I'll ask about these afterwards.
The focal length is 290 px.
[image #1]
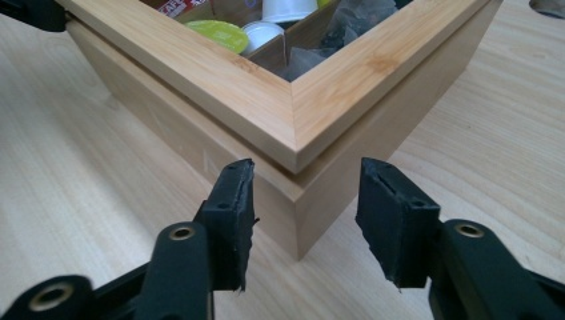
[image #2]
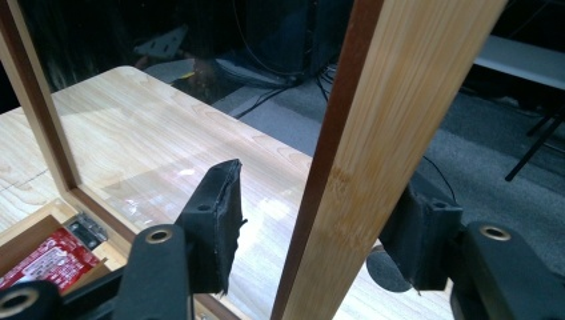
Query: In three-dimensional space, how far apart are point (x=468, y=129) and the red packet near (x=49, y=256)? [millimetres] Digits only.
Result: 1751
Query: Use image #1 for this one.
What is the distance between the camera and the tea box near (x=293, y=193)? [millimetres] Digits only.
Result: 113
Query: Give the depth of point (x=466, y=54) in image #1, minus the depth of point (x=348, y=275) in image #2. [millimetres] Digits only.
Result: 137
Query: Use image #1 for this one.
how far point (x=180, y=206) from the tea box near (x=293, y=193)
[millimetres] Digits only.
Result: 109
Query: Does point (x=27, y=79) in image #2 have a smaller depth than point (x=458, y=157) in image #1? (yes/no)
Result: Yes
